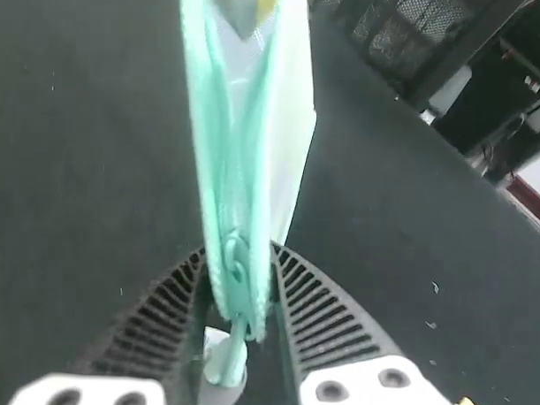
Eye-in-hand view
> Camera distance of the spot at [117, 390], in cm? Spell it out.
Seven centimetres.
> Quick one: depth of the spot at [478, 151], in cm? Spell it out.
One hundred sixty-five centimetres.
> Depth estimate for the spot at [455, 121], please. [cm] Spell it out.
One hundred fifty-eight centimetres.
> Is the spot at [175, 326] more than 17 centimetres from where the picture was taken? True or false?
False.
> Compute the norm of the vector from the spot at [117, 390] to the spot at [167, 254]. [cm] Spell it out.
Twenty-one centimetres.
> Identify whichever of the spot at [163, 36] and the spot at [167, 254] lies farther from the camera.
The spot at [163, 36].
